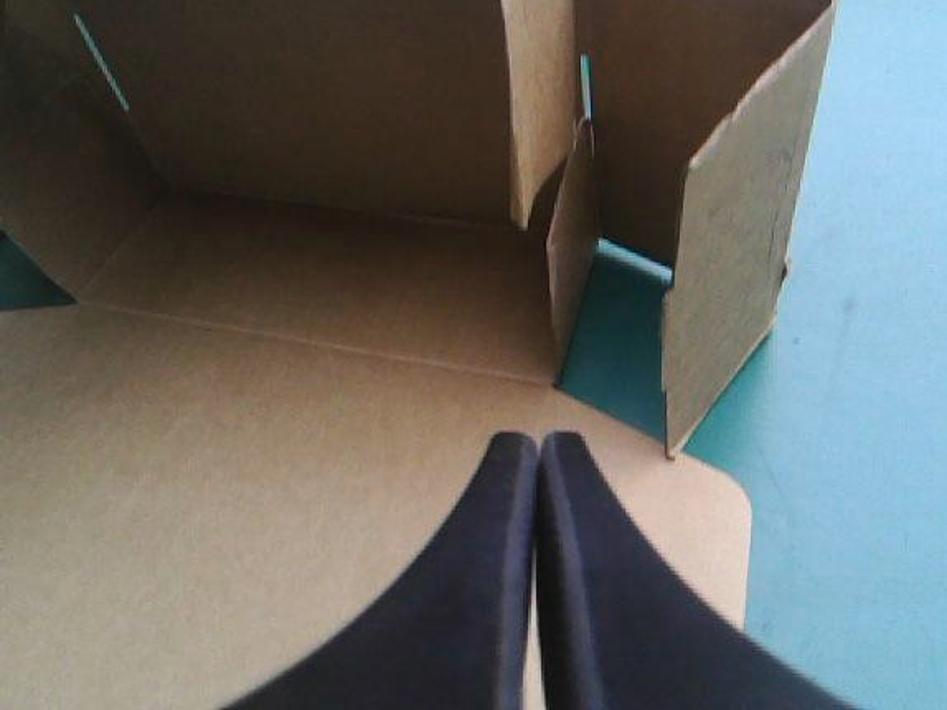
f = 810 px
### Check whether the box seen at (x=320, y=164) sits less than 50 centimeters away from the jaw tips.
Yes

